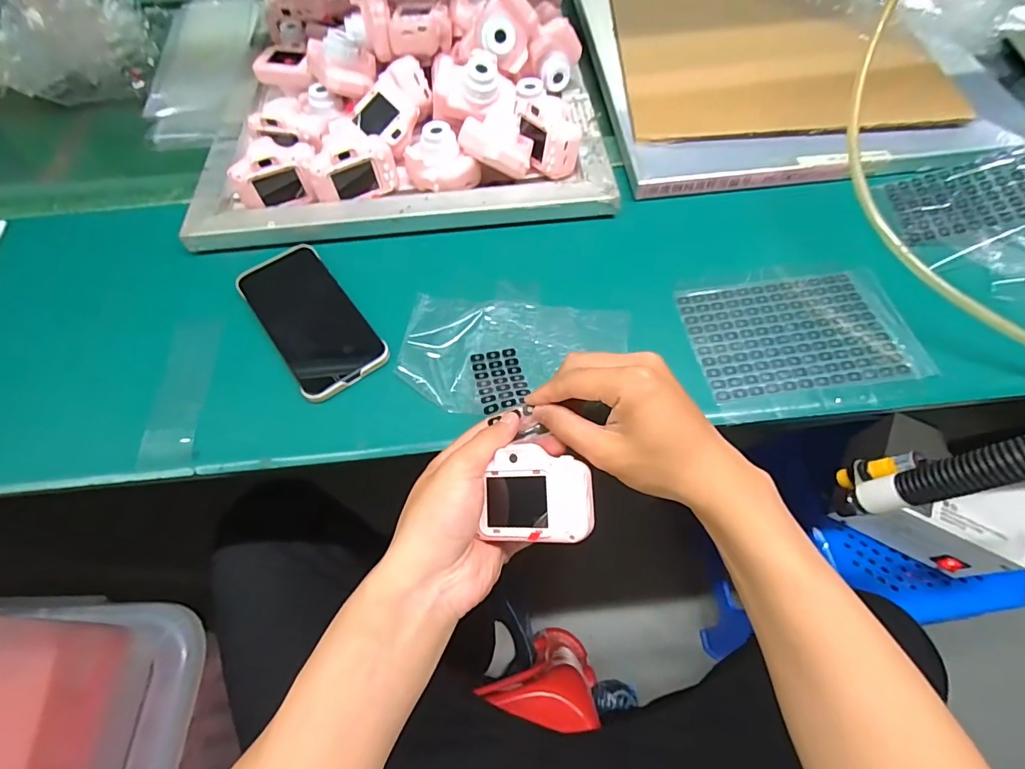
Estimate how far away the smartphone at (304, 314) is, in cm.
40.2
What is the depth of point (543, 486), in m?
0.288
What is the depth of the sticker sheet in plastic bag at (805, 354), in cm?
39.2
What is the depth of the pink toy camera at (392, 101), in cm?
49.9
